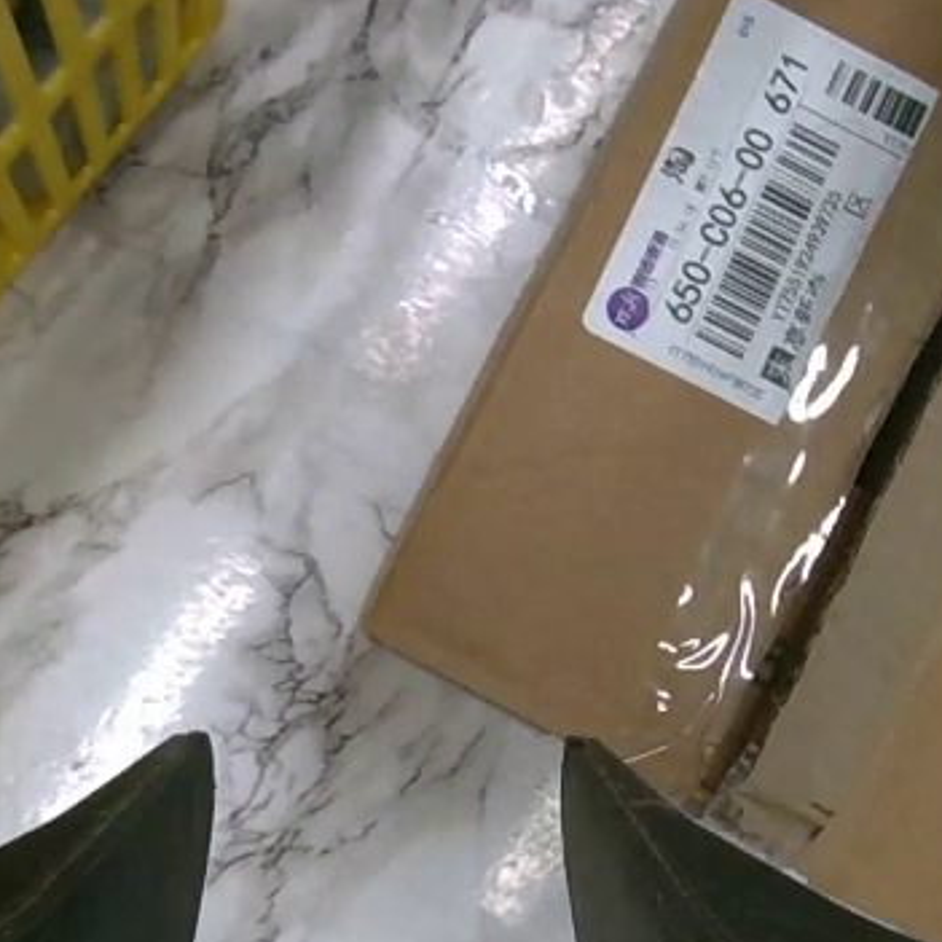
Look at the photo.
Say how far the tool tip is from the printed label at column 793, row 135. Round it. about 6 inches
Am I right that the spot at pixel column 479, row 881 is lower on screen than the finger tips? yes
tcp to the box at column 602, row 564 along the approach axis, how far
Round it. about 2 inches
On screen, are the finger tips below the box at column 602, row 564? yes
